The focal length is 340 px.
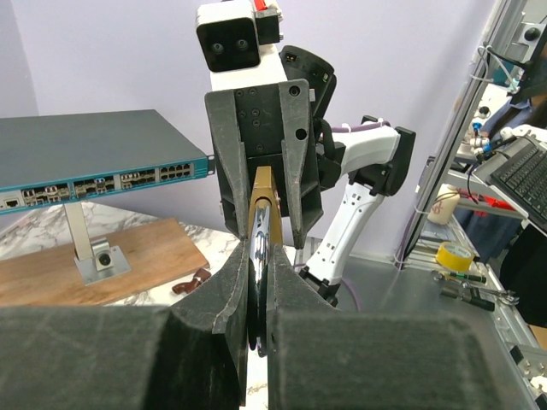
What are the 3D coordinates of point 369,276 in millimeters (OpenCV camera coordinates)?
(253, 181, 900)

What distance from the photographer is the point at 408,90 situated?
2.447 ft

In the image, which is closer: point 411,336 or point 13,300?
point 411,336

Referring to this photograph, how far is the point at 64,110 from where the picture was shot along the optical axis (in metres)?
0.872

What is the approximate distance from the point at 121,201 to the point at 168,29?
1.652 ft

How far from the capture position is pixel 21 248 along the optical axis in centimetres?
79.3

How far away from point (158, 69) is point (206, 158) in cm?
31.9

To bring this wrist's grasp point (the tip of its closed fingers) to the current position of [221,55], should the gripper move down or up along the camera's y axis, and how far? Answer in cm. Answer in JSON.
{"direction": "up", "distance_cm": 13.3}

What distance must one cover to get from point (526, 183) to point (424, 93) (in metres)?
0.278

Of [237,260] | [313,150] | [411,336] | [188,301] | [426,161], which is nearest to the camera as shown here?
[411,336]

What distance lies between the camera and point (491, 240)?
1.520 meters

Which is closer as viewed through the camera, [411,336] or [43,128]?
[411,336]

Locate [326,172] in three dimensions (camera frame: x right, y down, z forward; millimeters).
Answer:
(57, -40, 376)

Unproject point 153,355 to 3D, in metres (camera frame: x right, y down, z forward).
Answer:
(-0.014, 0.017, 0.038)

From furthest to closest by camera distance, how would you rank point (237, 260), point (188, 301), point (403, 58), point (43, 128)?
point (403, 58) > point (43, 128) > point (237, 260) > point (188, 301)

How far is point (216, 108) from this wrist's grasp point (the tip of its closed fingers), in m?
0.130

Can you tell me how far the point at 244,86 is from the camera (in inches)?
10.12

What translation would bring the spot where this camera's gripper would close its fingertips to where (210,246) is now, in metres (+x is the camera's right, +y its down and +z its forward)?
(-0.169, 0.082, 0.755)

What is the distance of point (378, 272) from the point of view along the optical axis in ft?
3.016

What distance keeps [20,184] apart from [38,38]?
523mm

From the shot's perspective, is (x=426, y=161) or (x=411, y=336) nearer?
(x=411, y=336)

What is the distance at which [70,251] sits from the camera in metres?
0.787

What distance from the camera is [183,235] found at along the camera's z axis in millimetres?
903

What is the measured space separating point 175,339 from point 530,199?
2.382 feet

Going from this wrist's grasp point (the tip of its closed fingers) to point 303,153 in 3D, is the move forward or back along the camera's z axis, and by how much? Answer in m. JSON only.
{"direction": "forward", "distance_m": 0.073}

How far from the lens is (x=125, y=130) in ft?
2.238

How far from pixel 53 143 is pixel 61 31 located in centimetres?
36.1
